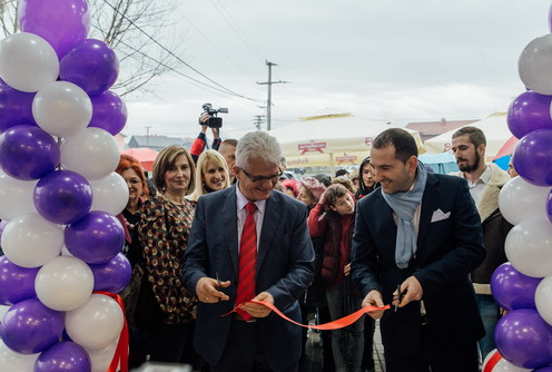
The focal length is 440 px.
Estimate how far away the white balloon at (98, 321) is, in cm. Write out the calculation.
Endpoints: (65, 321), (123, 321)
Actual span: about 29.5 cm
Apparent span = 123 - 65 = 58 px
Distance = focal length * actual span / apparent span = 440 * 29.5 / 58 = 223.8 cm
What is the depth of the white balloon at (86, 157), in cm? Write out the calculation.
Endpoints: (60, 153), (120, 153)
Actual span: about 30.3 cm
Apparent span = 120 - 60 = 60 px
Distance = focal length * actual span / apparent span = 440 * 30.3 / 60 = 222.2 cm
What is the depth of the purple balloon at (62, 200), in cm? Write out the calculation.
Endpoints: (33, 197), (92, 197)
Actual span: about 27.9 cm
Apparent span = 92 - 33 = 59 px
Distance = focal length * actual span / apparent span = 440 * 27.9 / 59 = 208.1 cm
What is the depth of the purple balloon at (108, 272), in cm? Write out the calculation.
Endpoints: (90, 267), (131, 267)
Actual span: about 21.9 cm
Apparent span = 131 - 90 = 41 px
Distance = focal length * actual span / apparent span = 440 * 21.9 / 41 = 235.0 cm
